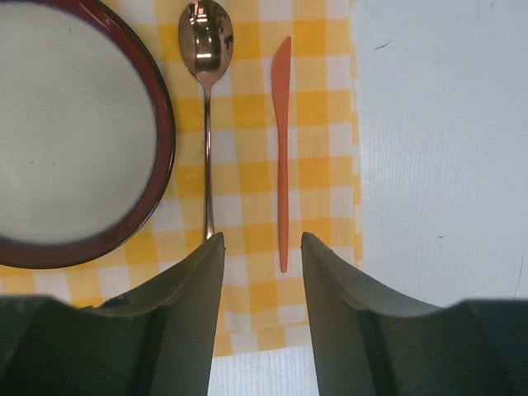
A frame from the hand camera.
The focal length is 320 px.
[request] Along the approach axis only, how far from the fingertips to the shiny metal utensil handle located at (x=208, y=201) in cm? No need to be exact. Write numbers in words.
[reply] Eight centimetres
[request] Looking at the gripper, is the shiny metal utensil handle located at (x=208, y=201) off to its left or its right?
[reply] Left
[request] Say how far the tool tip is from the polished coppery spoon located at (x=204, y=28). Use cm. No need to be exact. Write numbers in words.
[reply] Fifteen centimetres
